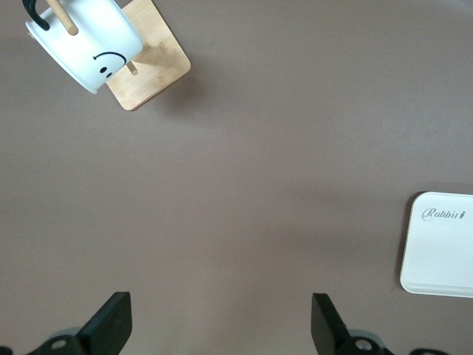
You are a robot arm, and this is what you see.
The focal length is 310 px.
Vertically, in the tool's frame, how far is it from the tool tip's line to the black handle at x=35, y=15, in centimeters? Format: JSON Use signs: + is down.
=> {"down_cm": -22.5}
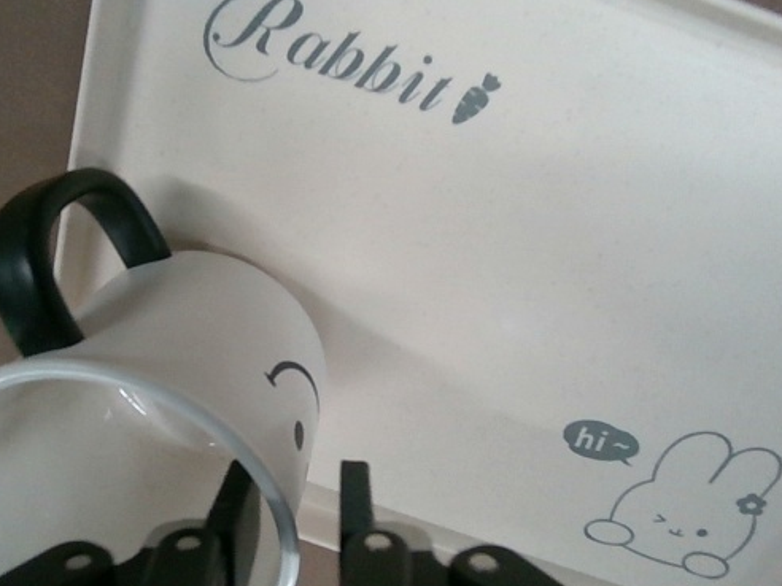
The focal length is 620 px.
Vertically, in the tool's frame, how far is it from the tool tip's line to the tray at x=533, y=167, in centimeters? Format: JSON Count down as positive.
=> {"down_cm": -9.6}
